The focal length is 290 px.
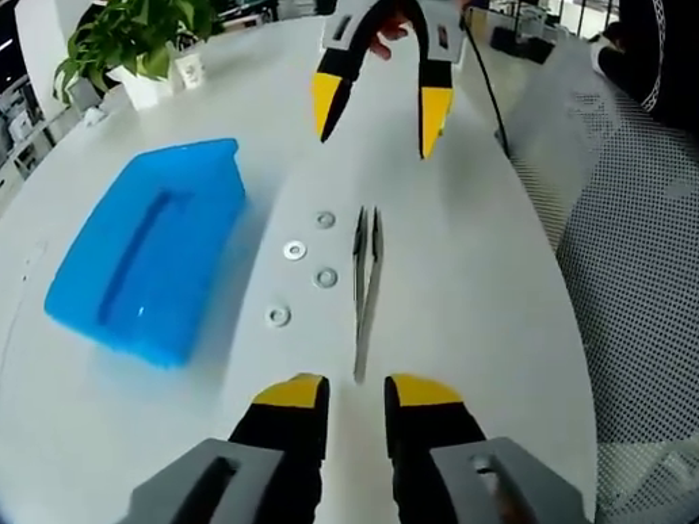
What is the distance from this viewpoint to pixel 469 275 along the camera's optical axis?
175 millimetres

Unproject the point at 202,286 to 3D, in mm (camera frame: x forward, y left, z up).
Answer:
(169, 95, -17)

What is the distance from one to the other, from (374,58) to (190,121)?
37.5 centimetres

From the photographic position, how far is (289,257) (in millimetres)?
190

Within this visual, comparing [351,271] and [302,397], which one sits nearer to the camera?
[302,397]

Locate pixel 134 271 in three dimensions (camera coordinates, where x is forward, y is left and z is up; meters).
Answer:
(0.186, 0.175, -0.010)

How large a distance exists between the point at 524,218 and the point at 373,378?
173 mm

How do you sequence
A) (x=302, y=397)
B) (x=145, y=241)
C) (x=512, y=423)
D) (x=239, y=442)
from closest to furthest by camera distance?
1. (x=239, y=442)
2. (x=302, y=397)
3. (x=512, y=423)
4. (x=145, y=241)

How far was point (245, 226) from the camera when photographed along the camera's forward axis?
0.210 meters

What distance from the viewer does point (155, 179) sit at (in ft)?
0.722

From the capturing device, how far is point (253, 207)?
0.222m

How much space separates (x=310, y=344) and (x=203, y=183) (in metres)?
0.170

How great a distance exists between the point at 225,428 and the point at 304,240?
5.26 inches

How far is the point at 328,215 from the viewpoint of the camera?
0.696 feet

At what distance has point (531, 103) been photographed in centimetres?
23.0

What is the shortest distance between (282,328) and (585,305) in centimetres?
22.6

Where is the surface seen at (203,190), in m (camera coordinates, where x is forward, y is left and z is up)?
(0.226, 0.130, 0.063)

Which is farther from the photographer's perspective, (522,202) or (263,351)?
(522,202)

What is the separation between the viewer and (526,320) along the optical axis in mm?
153

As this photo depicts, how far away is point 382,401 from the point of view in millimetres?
134

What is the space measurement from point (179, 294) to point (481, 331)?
0.577 ft

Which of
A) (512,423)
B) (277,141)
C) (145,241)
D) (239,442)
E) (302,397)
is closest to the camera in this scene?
(239,442)
